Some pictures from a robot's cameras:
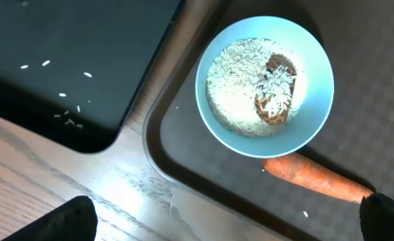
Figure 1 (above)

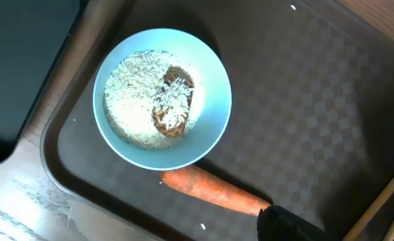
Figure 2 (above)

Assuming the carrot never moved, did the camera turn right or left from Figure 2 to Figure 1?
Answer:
left
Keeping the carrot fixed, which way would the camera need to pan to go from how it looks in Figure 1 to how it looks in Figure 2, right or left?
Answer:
right
